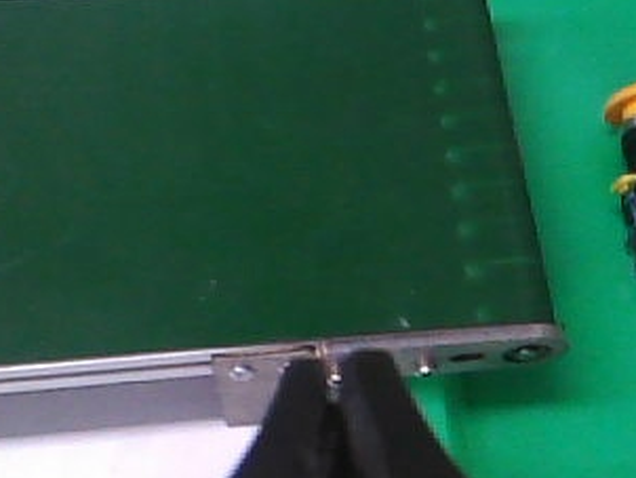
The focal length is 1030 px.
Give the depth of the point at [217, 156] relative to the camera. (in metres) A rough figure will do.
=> 0.36 metres, roughly.
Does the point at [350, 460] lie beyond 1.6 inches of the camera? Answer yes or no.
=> Yes
